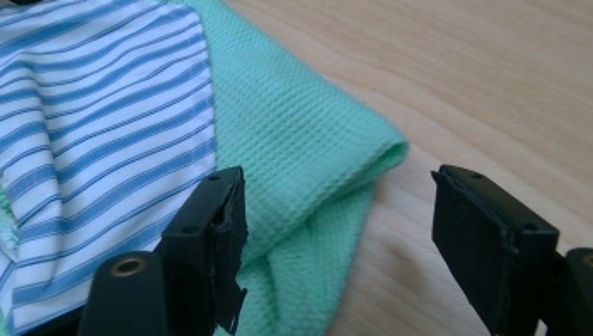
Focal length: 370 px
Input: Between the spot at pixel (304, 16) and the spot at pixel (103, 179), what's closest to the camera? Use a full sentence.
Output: From the camera's viewpoint, the closer of the spot at pixel (304, 16) and the spot at pixel (103, 179) is the spot at pixel (103, 179).
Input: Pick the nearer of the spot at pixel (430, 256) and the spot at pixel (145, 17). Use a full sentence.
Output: Between the spot at pixel (430, 256) and the spot at pixel (145, 17), the lens is nearest to the spot at pixel (430, 256).
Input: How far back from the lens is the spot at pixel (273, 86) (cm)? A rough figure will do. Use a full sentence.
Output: The range from the camera to the spot at pixel (273, 86) is 13cm.
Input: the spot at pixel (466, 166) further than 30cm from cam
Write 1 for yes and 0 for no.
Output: 0
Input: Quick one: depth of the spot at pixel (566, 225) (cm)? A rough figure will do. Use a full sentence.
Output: The distance between the lens and the spot at pixel (566, 225) is 12cm.
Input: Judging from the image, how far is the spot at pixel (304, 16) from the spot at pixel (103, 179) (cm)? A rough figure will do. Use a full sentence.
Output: The direct distance between the spot at pixel (304, 16) and the spot at pixel (103, 179) works out to 11cm.
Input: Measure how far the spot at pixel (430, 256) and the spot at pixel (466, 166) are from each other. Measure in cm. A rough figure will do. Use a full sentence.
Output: The distance from the spot at pixel (430, 256) to the spot at pixel (466, 166) is 4cm.
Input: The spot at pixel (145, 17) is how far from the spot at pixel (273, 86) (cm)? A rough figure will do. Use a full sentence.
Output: The distance separating the spot at pixel (273, 86) and the spot at pixel (145, 17) is roughly 6cm.
